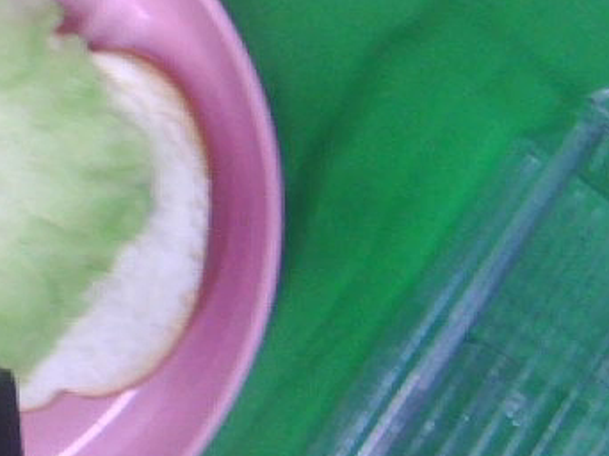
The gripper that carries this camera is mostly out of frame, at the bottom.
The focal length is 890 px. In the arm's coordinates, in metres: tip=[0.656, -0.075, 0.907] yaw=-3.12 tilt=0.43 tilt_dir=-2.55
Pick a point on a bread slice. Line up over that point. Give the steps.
Bread slice: at (143, 301)
Where the gripper would land: (180, 267)
Offset right in the image: about -0.010 m
Offset up in the image: about -0.009 m
Image right, in the arm's axes = (cos(yaw), sin(yaw)) = (cos(-3.12), sin(-3.12)) = (-1.000, -0.022)
Image up, in the arm's axes = (-sin(yaw), cos(yaw)) = (0.022, -1.000)
Move = offset right * image right + offset up * image up = -0.010 * (-1.000, -0.022) + (-0.009) * (0.022, -1.000) = (0.010, 0.009) m
Goal = tip + move = (0.656, -0.075) + (0.010, 0.009) = (0.666, -0.066) m
Distance to move = sqrt(0.010^2 + 0.009^2) = 0.013 m
Lined up before moving (within 0.02 m)? 0.013 < 0.02, so yes
